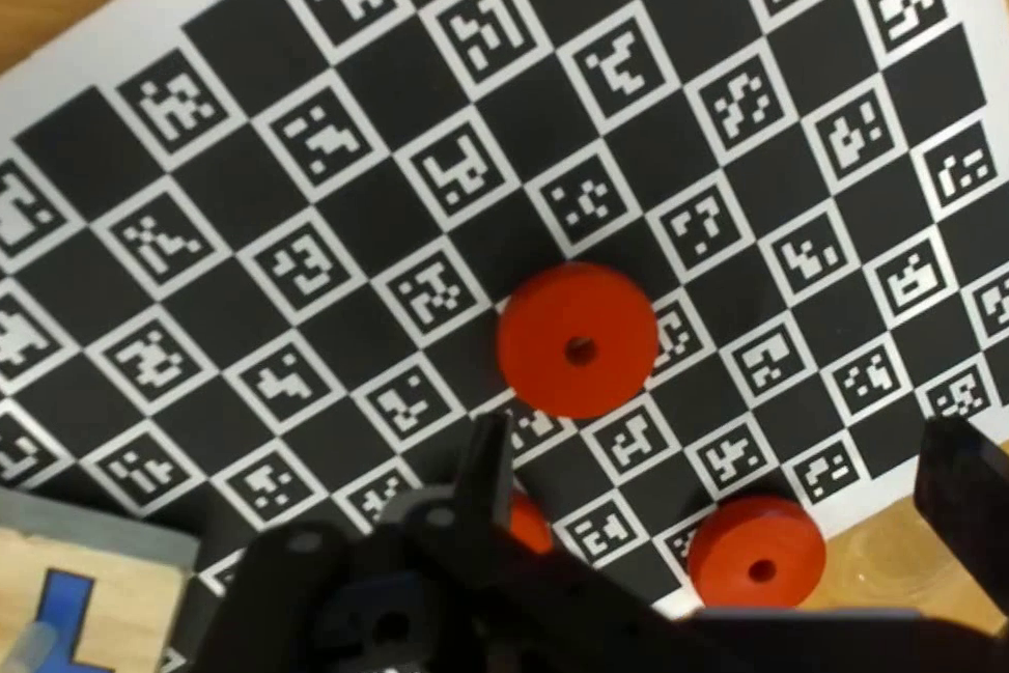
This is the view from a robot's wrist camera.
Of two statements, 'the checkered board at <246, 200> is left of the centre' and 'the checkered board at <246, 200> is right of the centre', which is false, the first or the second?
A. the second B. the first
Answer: A
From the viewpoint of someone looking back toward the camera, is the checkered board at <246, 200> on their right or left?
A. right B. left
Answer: A
